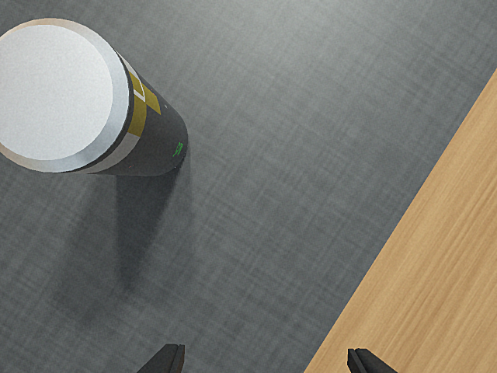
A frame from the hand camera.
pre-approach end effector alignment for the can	left 0.062 metres / up 0.088 metres
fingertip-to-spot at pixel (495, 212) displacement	right 0.176 metres / up 0.030 metres / forward 0.129 metres
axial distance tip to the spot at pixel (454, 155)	0.132 metres
